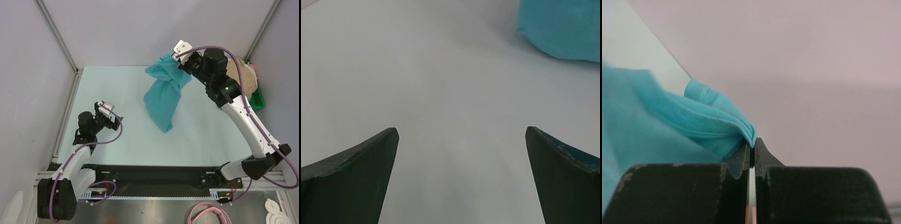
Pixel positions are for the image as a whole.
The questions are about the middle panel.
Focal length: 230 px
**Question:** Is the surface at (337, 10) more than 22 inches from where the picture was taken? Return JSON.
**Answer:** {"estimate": false}

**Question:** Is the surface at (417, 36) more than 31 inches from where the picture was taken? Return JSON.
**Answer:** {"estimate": false}

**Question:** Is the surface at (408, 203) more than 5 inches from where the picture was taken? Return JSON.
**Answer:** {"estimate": true}

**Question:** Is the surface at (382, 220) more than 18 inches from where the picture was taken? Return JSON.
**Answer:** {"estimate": false}

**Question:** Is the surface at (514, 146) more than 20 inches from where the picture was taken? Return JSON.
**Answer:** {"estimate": false}

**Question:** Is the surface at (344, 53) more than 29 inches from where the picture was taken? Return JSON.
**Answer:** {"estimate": false}

